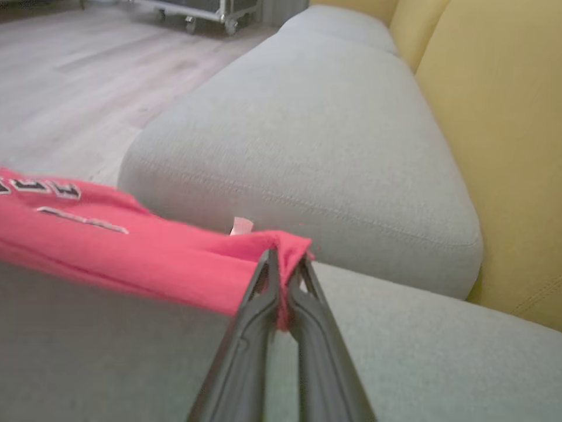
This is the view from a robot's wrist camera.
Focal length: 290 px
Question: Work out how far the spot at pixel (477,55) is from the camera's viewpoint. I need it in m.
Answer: 0.690 m

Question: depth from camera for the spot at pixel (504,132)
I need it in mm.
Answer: 494 mm

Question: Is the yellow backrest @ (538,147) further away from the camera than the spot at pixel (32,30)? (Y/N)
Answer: N

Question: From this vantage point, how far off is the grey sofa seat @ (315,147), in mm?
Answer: 441 mm

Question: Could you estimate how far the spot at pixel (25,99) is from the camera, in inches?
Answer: 44.0 in

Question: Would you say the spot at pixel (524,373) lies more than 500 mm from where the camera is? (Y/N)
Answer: N

